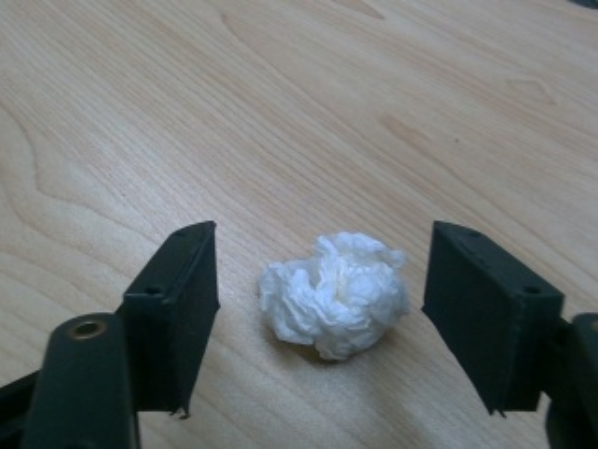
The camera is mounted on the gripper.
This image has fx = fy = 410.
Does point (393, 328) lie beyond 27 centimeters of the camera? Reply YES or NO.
NO
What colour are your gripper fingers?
Black
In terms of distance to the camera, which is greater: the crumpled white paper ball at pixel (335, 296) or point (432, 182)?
That would be point (432, 182).
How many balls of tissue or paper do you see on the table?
There is one on the table.
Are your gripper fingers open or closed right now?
My gripper fingers are open.
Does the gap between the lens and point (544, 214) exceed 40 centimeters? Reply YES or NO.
NO
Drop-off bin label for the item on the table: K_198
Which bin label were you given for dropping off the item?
K_198
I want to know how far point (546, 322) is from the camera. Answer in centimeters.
The camera is 6.8 centimeters from point (546, 322).
